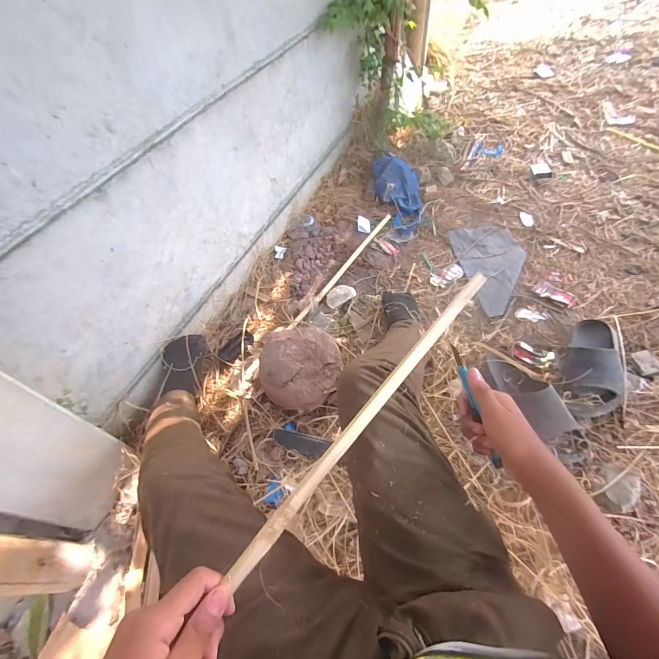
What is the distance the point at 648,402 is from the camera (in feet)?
2.466

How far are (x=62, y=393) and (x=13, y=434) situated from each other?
0.139 m

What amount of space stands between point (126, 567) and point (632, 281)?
56.73 inches

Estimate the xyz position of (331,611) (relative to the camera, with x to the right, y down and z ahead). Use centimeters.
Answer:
(0.2, 31.8, 38.9)

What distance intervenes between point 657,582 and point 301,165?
1.309 metres

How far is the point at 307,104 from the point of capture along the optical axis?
1.177 metres

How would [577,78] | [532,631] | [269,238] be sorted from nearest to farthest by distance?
[532,631] < [269,238] < [577,78]

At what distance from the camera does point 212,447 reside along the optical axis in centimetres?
86.4

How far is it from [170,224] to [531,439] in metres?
0.832

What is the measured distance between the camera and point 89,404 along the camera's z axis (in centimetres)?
76.6

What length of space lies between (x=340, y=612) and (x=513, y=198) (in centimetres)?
135.1

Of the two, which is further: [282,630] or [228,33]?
[228,33]

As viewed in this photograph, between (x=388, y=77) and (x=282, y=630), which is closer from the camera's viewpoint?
(x=282, y=630)

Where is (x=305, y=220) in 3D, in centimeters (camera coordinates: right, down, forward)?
(-8.9, -40.8, 129.3)

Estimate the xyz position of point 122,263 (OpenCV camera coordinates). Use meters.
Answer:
(-0.441, -0.140, 0.733)

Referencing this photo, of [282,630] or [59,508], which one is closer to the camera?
[282,630]

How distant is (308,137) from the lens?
4.063 feet

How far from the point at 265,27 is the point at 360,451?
105.3 cm

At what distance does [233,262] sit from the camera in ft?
3.517

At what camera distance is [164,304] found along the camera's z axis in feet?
2.864

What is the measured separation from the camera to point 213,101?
2.685 feet

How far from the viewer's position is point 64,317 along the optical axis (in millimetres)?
662

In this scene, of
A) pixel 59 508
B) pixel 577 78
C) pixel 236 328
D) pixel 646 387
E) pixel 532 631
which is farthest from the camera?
pixel 577 78
